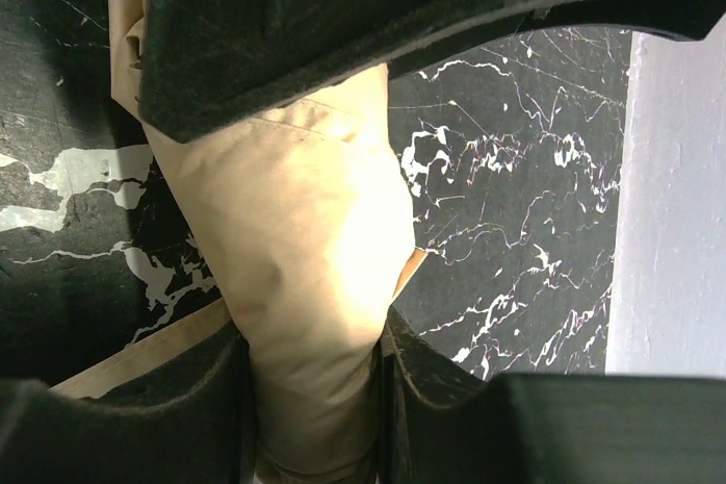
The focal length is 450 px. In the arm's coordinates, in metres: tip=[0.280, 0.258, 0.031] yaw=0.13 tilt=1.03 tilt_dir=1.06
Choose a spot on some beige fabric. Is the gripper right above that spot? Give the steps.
Beige fabric: at (288, 187)
Spot straight below the gripper: (279, 298)
Error right in the image ≈ -0.037 m
Error up in the image ≈ 0.037 m
Image right, in the arm's axes = (cos(yaw), sin(yaw)) = (cos(0.13), sin(0.13)) = (0.992, 0.130)
Image up, in the arm's axes = (-sin(yaw), cos(yaw)) = (-0.130, 0.992)
Move = error right × image right + error up × image up = -0.037 × (0.992, 0.130) + 0.037 × (-0.130, 0.992) = (-0.042, 0.032) m
New position = tip + move = (0.280, 0.258) + (-0.042, 0.032) = (0.238, 0.290) m
Length of the move = √((-0.042)² + 0.032²) = 0.053 m
Lined up (within 0.02 m)? 0.053 ≥ 0.02, so no
